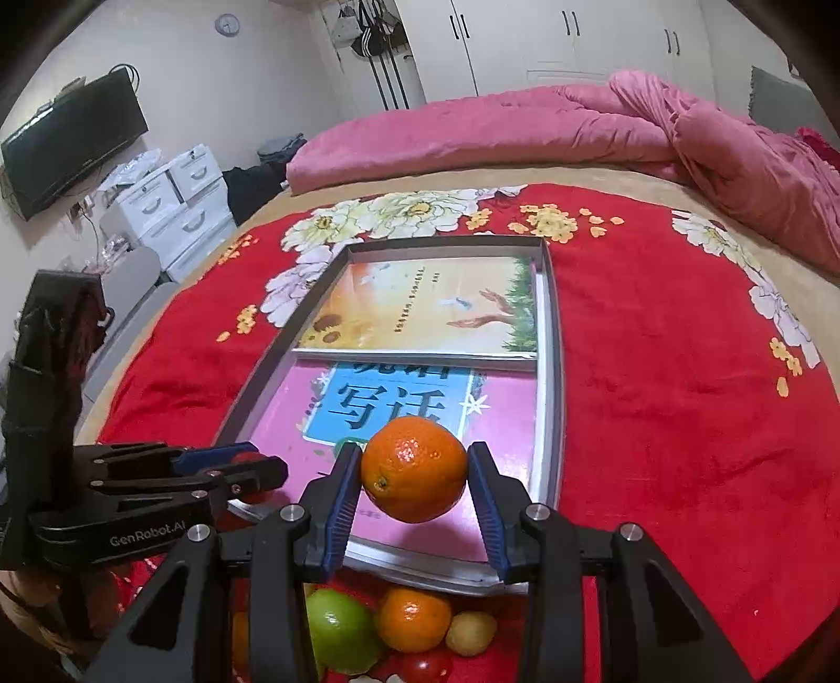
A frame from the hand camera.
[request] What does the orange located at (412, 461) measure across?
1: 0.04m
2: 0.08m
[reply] 1
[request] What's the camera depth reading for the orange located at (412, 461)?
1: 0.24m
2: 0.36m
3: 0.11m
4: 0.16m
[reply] 3
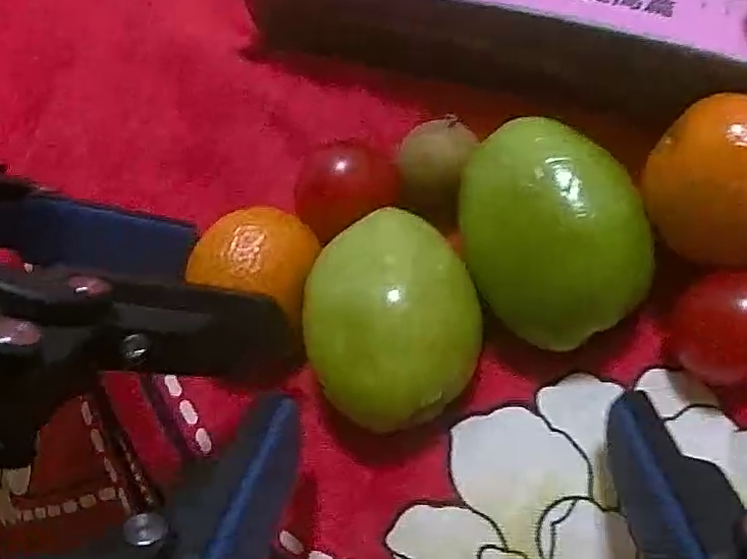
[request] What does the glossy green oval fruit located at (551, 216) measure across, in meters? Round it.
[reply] 0.04m
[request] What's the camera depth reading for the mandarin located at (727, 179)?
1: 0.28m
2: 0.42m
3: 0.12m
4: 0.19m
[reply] 3
